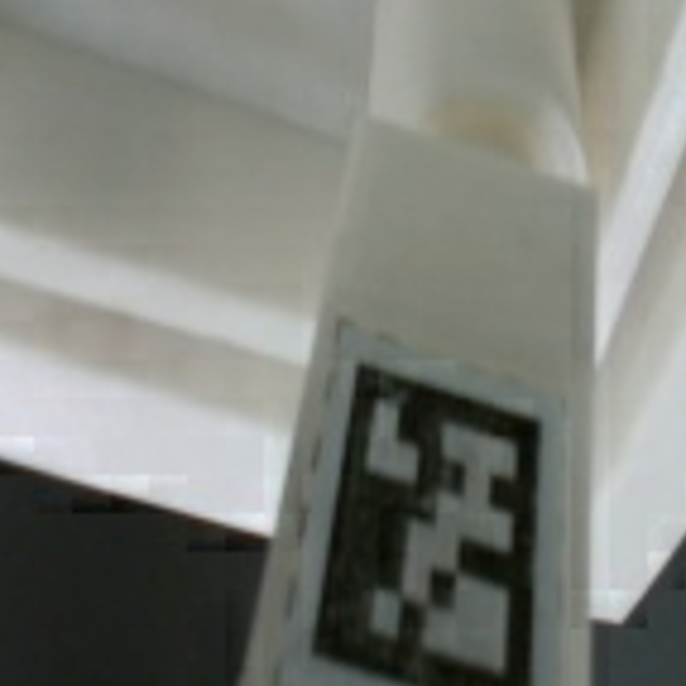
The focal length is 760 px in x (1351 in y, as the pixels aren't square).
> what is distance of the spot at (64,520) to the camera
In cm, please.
~20.6 cm.
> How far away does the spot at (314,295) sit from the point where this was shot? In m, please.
~0.123 m.
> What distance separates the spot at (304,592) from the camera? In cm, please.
~6.9 cm.
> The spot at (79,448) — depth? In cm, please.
~13.7 cm.
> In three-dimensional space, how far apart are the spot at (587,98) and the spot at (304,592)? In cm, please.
~7.4 cm.
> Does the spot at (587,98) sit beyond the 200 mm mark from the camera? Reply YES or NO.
NO.
